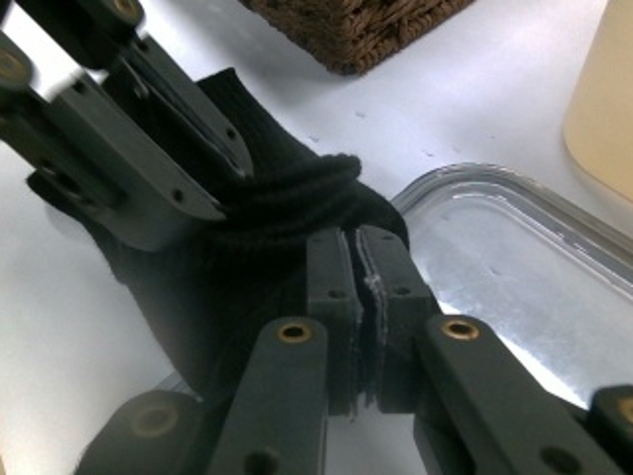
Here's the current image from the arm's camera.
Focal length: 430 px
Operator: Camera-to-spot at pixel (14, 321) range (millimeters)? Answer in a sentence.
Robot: Its depth is about 160 millimetres.
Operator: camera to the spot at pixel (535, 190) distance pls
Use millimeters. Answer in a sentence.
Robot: It's 150 millimetres away.
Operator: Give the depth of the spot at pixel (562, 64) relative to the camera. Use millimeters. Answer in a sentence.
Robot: Its depth is about 179 millimetres.
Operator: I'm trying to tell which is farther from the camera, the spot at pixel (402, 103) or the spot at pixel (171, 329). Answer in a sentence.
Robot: The spot at pixel (402, 103) is deeper.
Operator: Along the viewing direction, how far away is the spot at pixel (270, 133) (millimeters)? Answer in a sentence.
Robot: I'd say 162 millimetres.
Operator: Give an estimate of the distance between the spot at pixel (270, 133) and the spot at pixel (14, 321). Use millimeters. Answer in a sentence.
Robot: That's roughly 120 millimetres.
